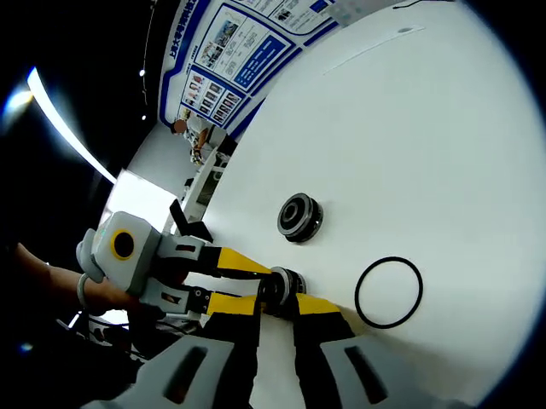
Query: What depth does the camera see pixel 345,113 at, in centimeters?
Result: 19.4
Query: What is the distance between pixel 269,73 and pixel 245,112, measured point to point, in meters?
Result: 0.956
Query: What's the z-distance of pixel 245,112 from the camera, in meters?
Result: 2.730
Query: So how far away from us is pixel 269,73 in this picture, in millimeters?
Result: 1890
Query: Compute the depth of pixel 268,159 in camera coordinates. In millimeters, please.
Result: 329
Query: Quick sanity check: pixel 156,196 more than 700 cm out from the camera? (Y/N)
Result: N
